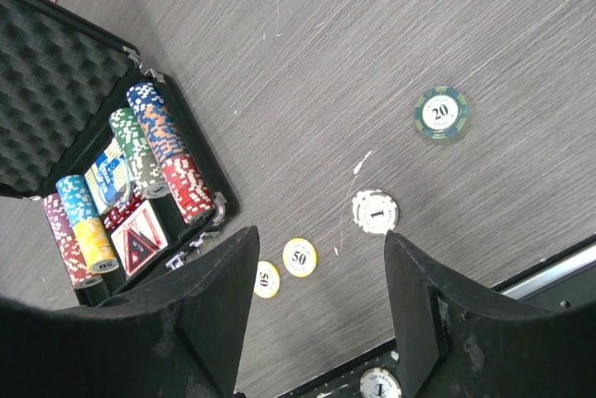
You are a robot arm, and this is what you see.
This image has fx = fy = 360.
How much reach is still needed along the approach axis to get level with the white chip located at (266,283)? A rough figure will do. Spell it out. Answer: Ninety-five millimetres
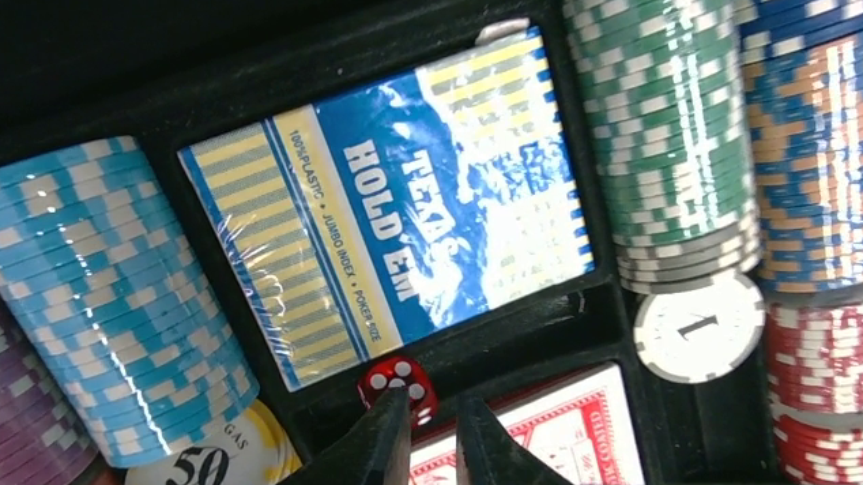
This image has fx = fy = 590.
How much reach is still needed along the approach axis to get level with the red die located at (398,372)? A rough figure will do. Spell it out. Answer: Fourteen millimetres
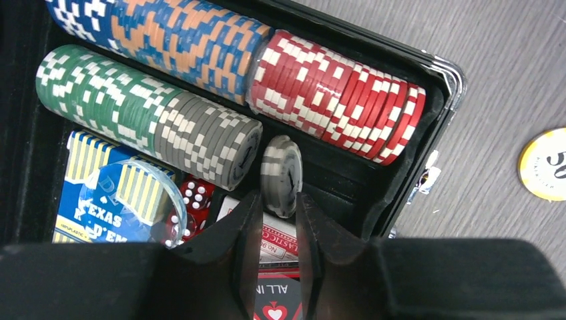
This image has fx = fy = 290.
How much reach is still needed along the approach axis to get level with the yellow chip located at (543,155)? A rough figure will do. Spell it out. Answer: Eighteen millimetres
